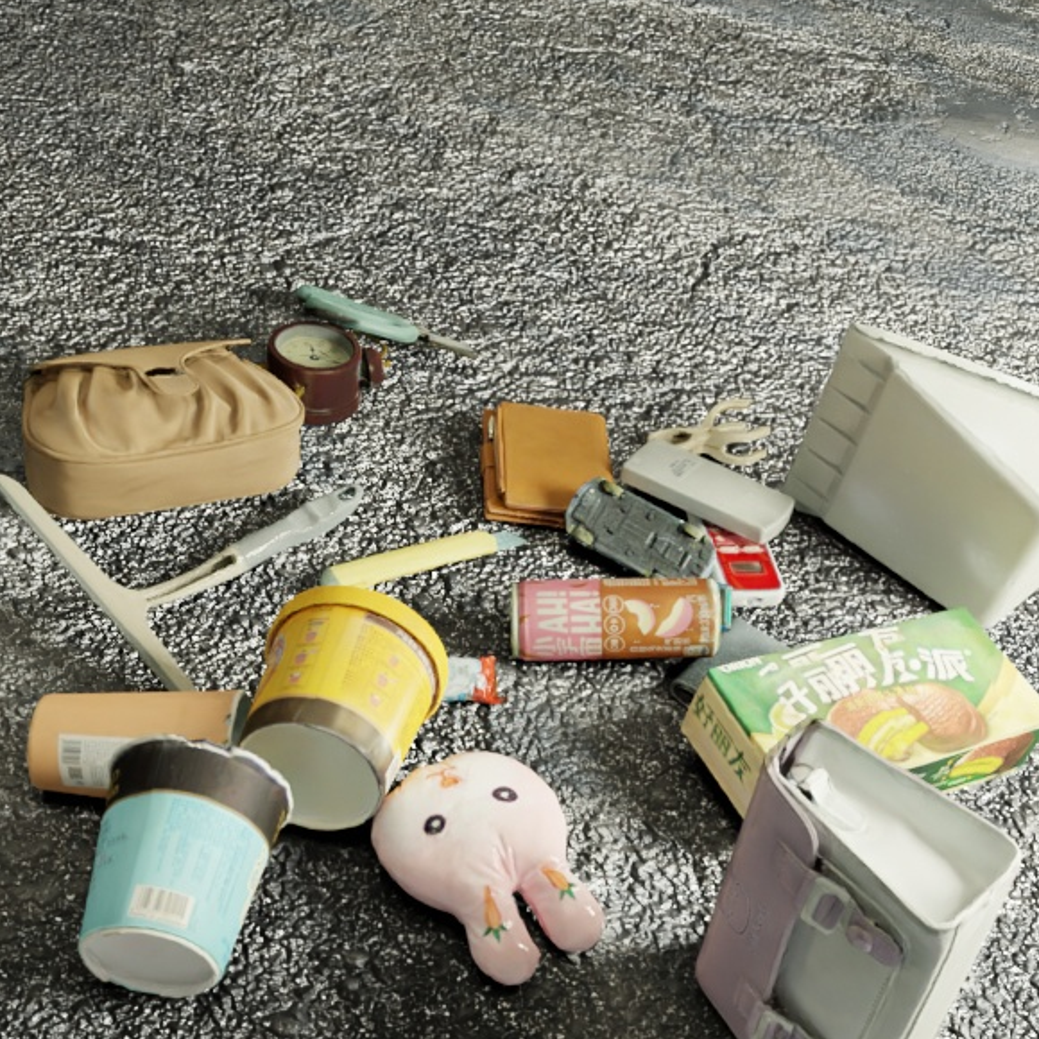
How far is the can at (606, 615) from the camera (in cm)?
116.8
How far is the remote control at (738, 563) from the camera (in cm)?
129.9
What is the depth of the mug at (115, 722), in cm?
101.3
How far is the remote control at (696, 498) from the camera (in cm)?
130.8
